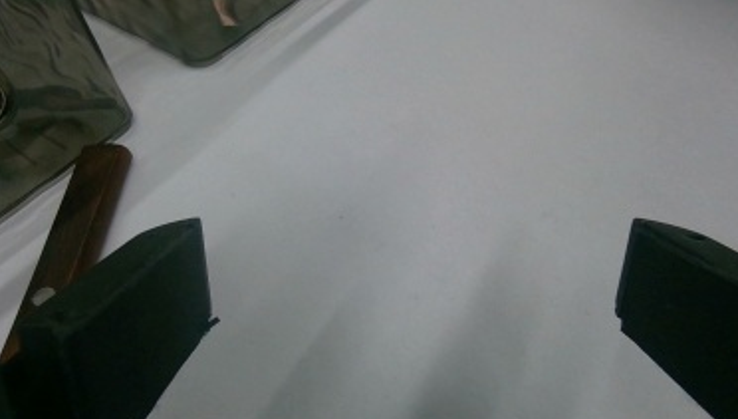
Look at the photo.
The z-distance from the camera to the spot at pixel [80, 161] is 16 centimetres.
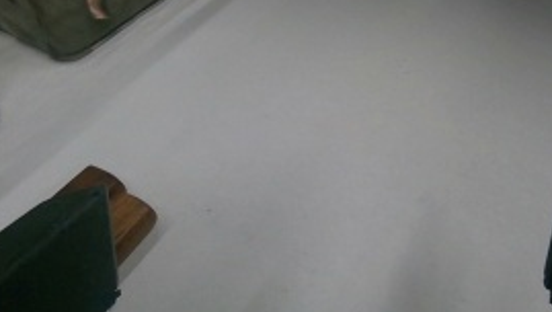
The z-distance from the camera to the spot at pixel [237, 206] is 16 centimetres.
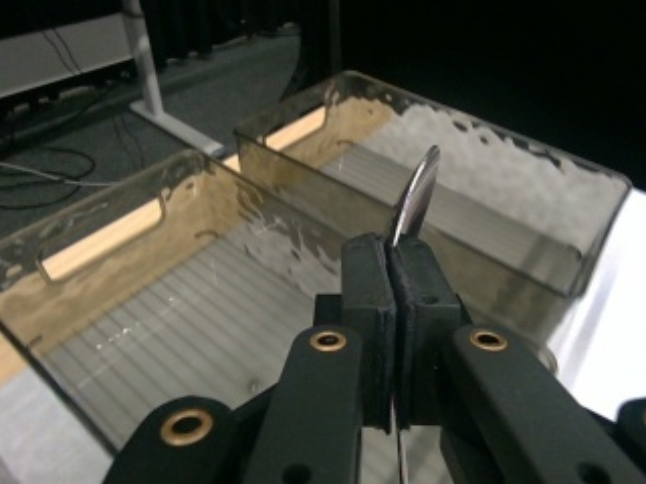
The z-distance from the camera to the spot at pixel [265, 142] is 37 centimetres.
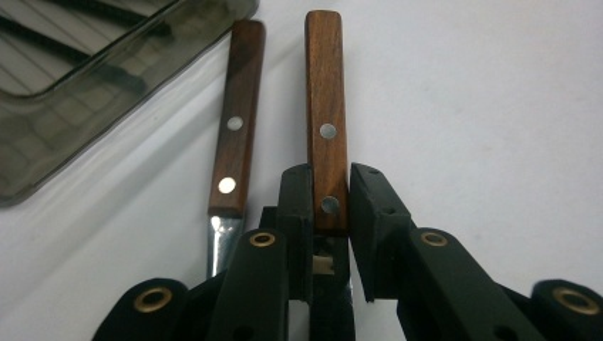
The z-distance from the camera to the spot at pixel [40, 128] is 11 centimetres.
